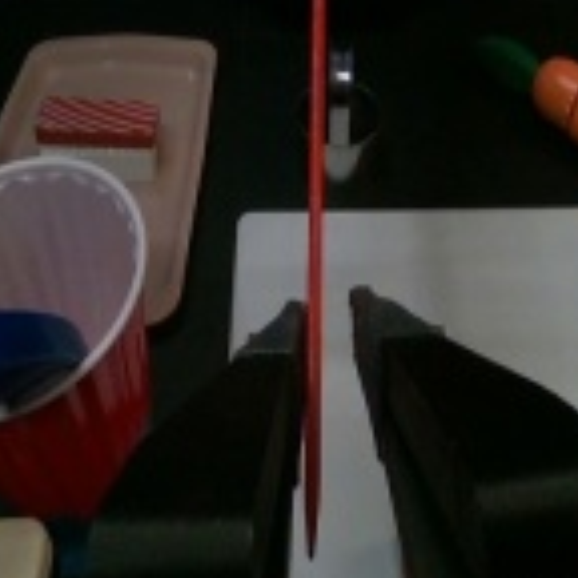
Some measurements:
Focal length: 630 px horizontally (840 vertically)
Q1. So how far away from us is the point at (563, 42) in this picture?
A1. ~0.524 meters

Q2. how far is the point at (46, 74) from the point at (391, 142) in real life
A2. ~0.281 meters

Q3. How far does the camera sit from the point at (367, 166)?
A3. ~0.448 meters

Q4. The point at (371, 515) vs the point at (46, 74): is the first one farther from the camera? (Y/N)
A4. N

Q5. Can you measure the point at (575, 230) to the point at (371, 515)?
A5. ~0.212 meters

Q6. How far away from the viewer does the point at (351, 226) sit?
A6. ~0.422 meters

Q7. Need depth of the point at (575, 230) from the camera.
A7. ~0.417 meters

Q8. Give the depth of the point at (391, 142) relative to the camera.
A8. ~0.465 meters

